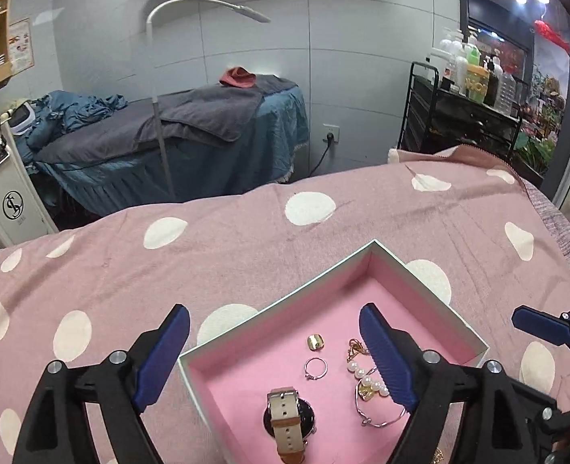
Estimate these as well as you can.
[request] Identify whichever of point (70, 236) and point (370, 276) lies farther from the camera.
[reply] Point (70, 236)
[request] How far is point (398, 129) from point (245, 338)? Use millimetres.
[reply] Roughly 1274 mm
[request] Estimate the true distance between point (70, 236) and point (370, 276). Use millimetres.
[reply] Roughly 436 mm
[request] How far is point (108, 206) from me, looking through this camera? Use millimetres.
[reply] Roughly 960 mm
